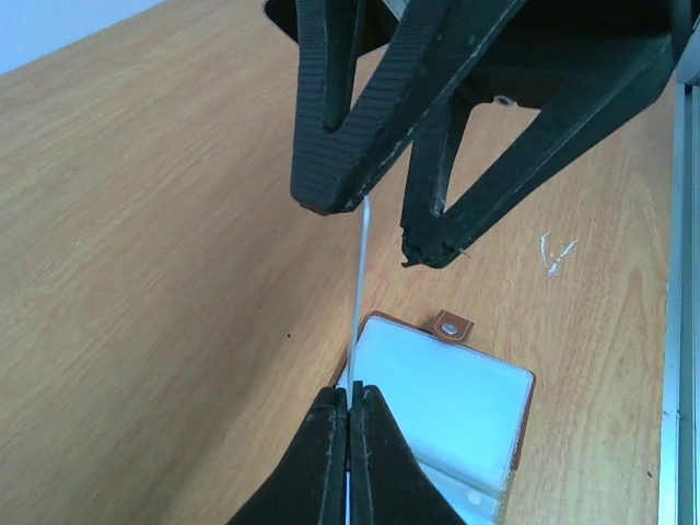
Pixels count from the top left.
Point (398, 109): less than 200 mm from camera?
Yes
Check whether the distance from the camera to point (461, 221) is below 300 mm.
Yes
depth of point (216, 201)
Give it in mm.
352 mm
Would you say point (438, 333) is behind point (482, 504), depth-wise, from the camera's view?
Yes
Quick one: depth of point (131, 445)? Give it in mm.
225 mm
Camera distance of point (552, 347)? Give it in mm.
264 mm
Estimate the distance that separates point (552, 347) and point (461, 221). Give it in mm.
189 mm
